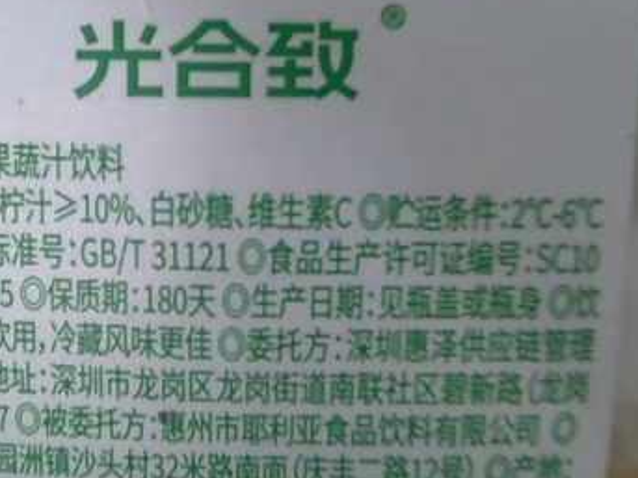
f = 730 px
Distance of the surface at x=287, y=108 relative to the surface at x=305, y=222? In centimetres, please. Reply in plain English.
It's about 0.8 centimeters.
Looking at this photo, what's the depth of the surface at x=240, y=231? In centimetres, please. Reply in plain English.
The surface at x=240, y=231 sits about 4.9 centimeters away.
Does the surface at x=529, y=413 lie beyond 10 centimeters of the camera?
No
I want to know how far the surface at x=305, y=222 is from the camera. In centimetres, please. Reply in plain English.
5.0 centimeters from the camera.
So how far away from us is the surface at x=173, y=159 in this picture? In centimetres, please. Reply in plain English.
About 4.8 centimeters.
Distance of the surface at x=224, y=276 relative to the surface at x=173, y=159? In centimetres, please. Reply in plain English.
Just about 0.9 centimeters.
Find the distance between the surface at x=224, y=276 and the camera. In centimetres, please. Reply in plain English.
Depth: 5.0 centimeters.
